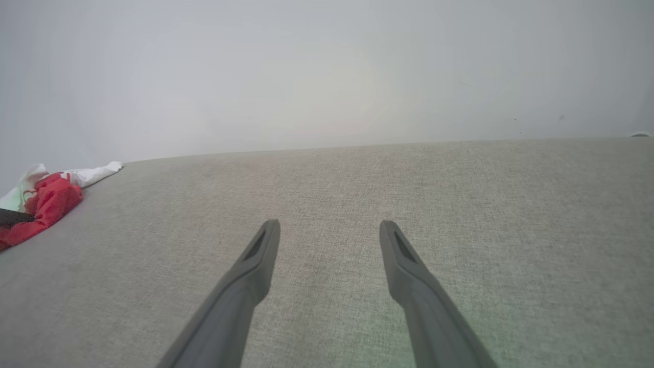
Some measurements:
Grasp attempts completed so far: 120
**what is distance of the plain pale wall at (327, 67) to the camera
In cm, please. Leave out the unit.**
41.3

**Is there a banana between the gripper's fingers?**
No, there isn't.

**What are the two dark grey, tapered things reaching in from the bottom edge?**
Gripper fingers

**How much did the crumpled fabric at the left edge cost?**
The photo doesn't show what the fabric cost.

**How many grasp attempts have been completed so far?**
120 grasp attempts

